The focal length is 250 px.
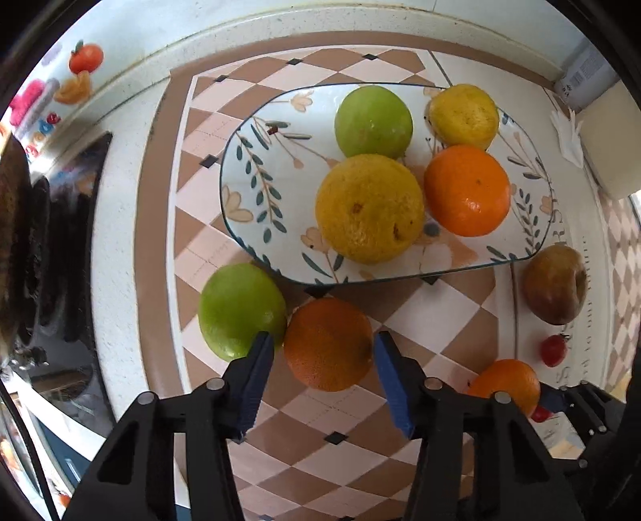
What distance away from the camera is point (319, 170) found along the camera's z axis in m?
0.171

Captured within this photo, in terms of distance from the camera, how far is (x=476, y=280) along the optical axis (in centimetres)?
16.7

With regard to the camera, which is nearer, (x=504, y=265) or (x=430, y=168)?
(x=430, y=168)

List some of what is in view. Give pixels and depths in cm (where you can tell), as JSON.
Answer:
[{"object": "green fruit", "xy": [372, 122], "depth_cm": 12.5}, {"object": "orange", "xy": [466, 190], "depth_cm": 12.0}, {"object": "flowered plate", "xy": [248, 168], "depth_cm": 16.3}, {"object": "dark stove", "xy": [60, 261]}]

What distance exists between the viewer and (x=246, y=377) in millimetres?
83

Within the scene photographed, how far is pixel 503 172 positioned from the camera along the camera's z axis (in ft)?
0.385

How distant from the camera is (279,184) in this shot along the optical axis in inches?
6.69

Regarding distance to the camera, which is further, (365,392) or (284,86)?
(284,86)

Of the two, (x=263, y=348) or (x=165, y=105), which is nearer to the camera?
(x=263, y=348)

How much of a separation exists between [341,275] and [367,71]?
21.4cm

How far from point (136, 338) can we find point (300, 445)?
17.6 cm

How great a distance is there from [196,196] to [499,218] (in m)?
0.228

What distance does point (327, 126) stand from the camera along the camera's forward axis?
0.565 feet

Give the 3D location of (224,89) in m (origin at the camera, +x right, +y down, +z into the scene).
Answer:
(-0.103, -0.193, 0.191)

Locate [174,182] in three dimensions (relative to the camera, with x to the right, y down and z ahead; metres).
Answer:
(-0.135, -0.082, 0.185)

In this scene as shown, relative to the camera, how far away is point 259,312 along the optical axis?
5.01 inches

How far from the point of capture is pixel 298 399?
0.166 meters

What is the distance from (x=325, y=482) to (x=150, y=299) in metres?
0.225
